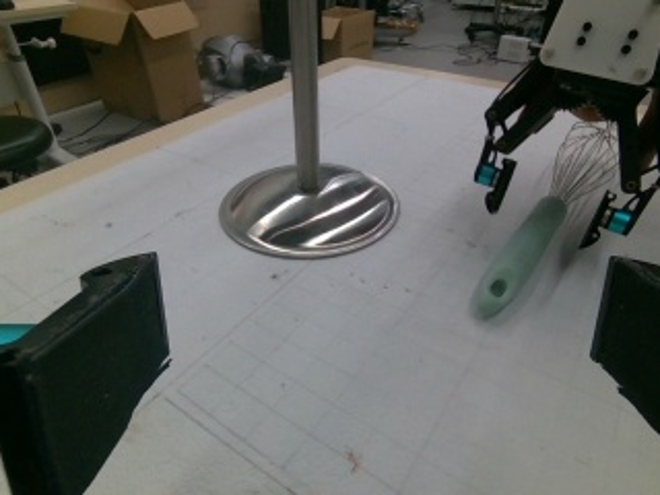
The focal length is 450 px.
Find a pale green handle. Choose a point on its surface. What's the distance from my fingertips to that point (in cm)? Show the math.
Where the fingertips would meet: pixel (374, 272), depth ≈ 11.2 cm
Pale green handle: pixel (508, 273), depth ≈ 27.2 cm
Forward = object depth − fingertip depth = 27.2 − 11.2 = 16.0 cm
Right of the fingertips ≈ 9.7 cm
Down from the fingertips ≈ 1.0 cm
Straight-line distance = √(forward² + right² + down²) = √(16.0² + 9.7² + 1.0²) = 18.7 cm
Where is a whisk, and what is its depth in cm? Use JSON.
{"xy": [584, 170], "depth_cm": 42.8}
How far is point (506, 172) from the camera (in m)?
0.31
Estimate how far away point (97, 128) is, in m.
2.05
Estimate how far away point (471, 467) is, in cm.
19.4
